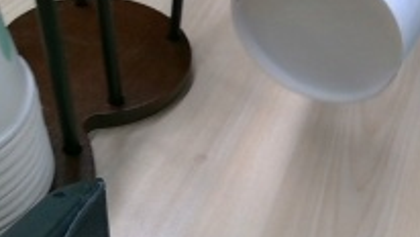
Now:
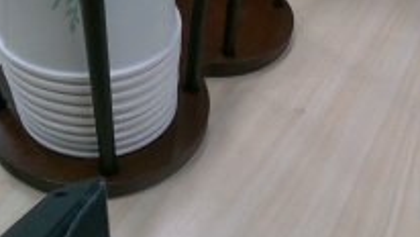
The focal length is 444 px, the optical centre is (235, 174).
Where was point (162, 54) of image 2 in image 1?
[10, 130]
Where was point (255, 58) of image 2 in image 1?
[149, 102]
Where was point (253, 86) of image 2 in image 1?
[149, 134]
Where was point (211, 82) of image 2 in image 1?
[99, 136]
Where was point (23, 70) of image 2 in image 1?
out of view
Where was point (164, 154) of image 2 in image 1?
hidden
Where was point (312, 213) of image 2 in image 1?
out of view
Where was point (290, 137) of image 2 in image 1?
[190, 191]
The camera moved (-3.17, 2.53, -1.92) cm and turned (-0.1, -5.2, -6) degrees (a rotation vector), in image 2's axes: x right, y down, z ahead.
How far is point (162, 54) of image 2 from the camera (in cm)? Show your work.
Match in image 1: (10, 130)
Lens distortion: small
With the camera's turn undone = (10, 130) rotated by (0.1, 5.2, 6) degrees = (64, 111)
Parallax in x = 64 - 162 = -98 px
Pixels from centre = 64 - 235 = -171 px
Depth = (focal length × move right - pixels from centre × move ahead) / parallax = (444 × (-3.17) - (-171) × (-1.92)) / (-98) = (-1407.48 - 328.32) / (-98) = -1735.8 / (-98) = 17.7 cm
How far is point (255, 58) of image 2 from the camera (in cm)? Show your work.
Match in image 1: (149, 102)
Lens distortion: small
With the camera's turn undone = (149, 102) rotated by (0.1, 5.2, 6) degrees = (198, 96)
Parallax in x = 198 - 255 = -57 px
Pixels from centre = 198 - 235 = -37 px
Depth = (focal length × move right - pixels from centre × move ahead) / parallax = (444 × (-3.17) - (-37) × (-1.92)) / (-57) = (-1407.48 - 71.04) / (-57) = -1478.52 / (-57) = 25.9 cm
